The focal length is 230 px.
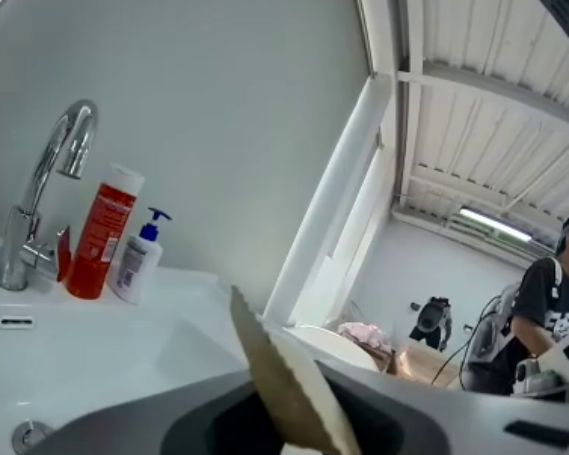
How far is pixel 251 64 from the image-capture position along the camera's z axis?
0.689m

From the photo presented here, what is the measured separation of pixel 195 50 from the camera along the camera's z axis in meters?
0.515

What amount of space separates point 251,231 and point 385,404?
3.212 ft

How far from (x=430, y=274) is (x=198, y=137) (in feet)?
14.668

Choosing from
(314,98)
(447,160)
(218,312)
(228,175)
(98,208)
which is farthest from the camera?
(447,160)

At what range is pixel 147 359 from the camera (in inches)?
14.19

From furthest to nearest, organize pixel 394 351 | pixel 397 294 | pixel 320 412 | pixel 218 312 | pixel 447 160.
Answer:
pixel 397 294
pixel 447 160
pixel 394 351
pixel 218 312
pixel 320 412

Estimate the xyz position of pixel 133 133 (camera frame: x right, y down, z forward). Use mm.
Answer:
(-355, -227, 474)

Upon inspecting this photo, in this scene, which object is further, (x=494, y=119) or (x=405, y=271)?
(x=405, y=271)

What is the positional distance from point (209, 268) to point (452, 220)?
14.523 ft

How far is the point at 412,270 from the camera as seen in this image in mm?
3848

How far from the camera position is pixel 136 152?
0.497 meters

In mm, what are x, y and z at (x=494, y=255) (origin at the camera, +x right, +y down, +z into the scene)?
(4076, 462, 3415)

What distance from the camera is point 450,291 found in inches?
141.19

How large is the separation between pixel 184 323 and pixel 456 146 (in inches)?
124.18

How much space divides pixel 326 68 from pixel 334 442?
4.560 ft

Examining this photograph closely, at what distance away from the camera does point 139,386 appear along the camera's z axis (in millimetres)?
308

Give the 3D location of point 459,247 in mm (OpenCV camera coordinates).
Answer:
(3375, 337, 3698)

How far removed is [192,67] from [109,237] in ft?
1.630

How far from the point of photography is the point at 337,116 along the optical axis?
4.561ft

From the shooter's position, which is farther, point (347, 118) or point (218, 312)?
point (347, 118)

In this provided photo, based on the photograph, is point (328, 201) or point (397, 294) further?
point (397, 294)

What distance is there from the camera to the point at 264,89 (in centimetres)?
78.8
